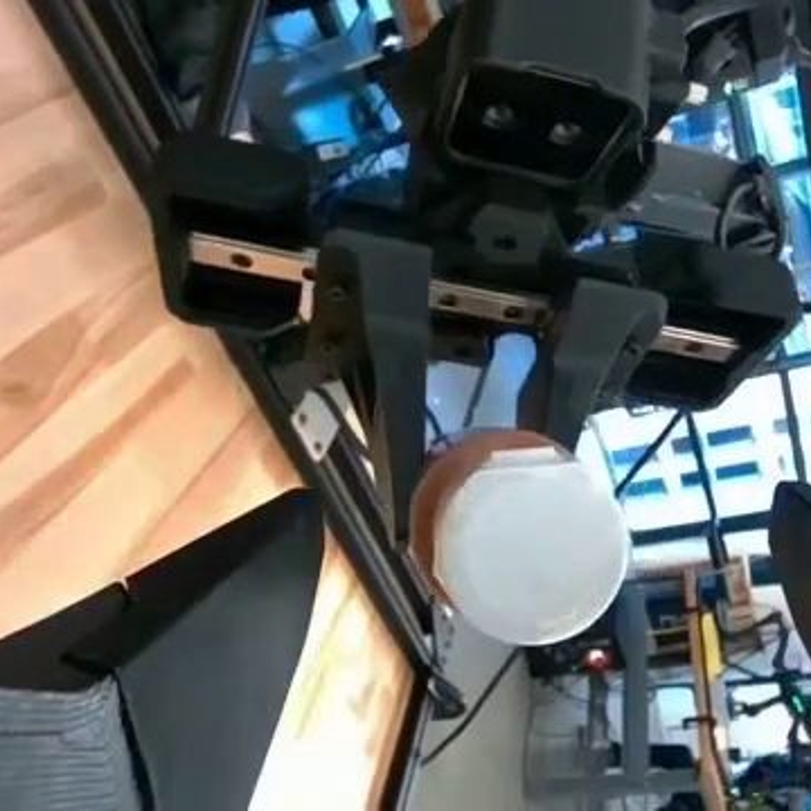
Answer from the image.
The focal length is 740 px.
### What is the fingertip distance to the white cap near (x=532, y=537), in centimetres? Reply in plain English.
Measured from the fingertips, the white cap near (x=532, y=537) is 1.0 cm away.

